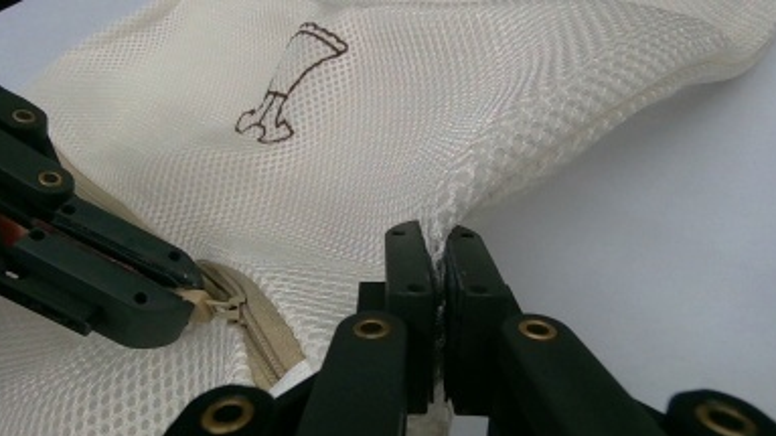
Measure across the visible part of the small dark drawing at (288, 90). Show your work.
True size ≈ 7.0 cm
Edges: (258, 138), (327, 31)
Size in the image = √((327 - 258)² + (138 - 31)²) = 127 px
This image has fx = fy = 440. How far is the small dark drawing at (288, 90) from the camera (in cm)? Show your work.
Depth = focal length · true size / size in the image = 440 · 7.0 / 127 = 24.3 cm
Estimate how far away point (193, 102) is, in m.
0.269
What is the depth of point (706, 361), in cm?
14.1
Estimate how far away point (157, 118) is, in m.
0.267
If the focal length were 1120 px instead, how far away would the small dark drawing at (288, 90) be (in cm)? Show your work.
Depth = focal length · true size / size in the image = 1120 · 7.0 / 127 = 61.7 cm
